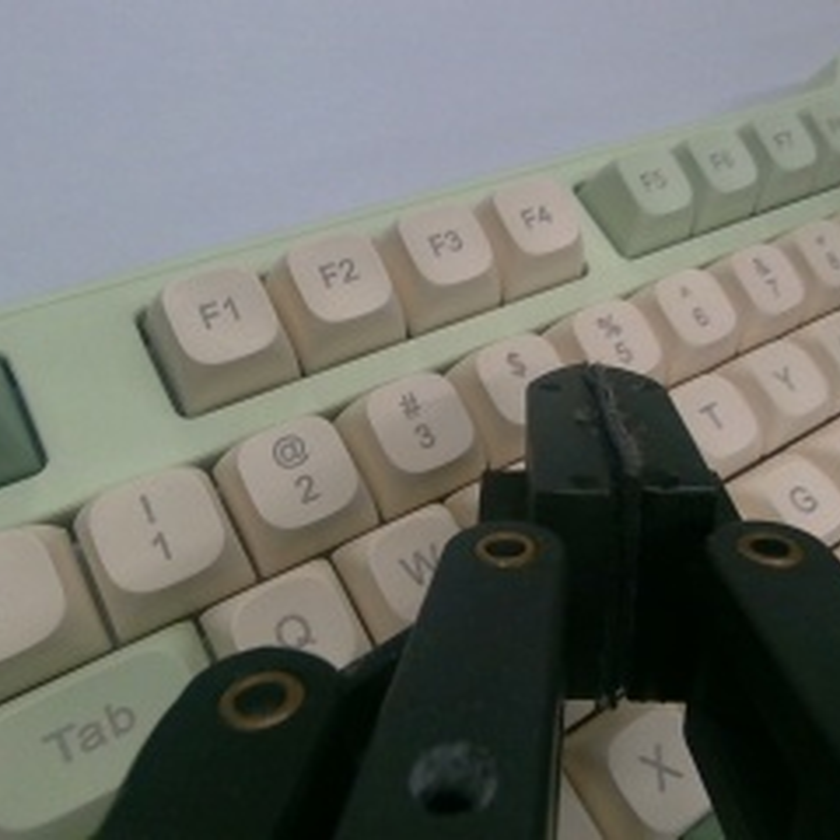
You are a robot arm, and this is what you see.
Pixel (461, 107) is 0 mm above the table.
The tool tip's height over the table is 39 mm.
